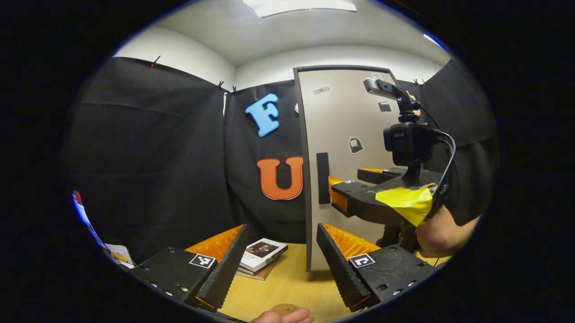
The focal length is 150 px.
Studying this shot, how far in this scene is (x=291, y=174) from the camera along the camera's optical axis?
2.726 ft

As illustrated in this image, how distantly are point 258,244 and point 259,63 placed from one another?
202.3cm

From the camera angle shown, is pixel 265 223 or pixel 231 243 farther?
pixel 265 223

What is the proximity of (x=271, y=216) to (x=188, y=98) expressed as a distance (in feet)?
3.29

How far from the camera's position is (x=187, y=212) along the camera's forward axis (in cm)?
62.0

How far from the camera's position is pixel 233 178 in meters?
0.90

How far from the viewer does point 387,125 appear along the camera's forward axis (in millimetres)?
329

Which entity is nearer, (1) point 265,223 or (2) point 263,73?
(1) point 265,223

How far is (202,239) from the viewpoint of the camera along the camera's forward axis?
2.119 feet

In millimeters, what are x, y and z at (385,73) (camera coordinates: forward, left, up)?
(325, -358, 370)

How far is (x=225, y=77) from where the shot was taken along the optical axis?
127.0 cm

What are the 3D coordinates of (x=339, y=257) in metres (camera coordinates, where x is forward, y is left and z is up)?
(0.076, -0.038, -0.075)

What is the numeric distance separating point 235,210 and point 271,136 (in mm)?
620

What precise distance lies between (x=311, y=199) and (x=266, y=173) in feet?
1.78

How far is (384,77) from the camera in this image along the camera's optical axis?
0.33 meters

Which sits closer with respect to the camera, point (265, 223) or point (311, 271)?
point (311, 271)

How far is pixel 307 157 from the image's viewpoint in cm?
37.0
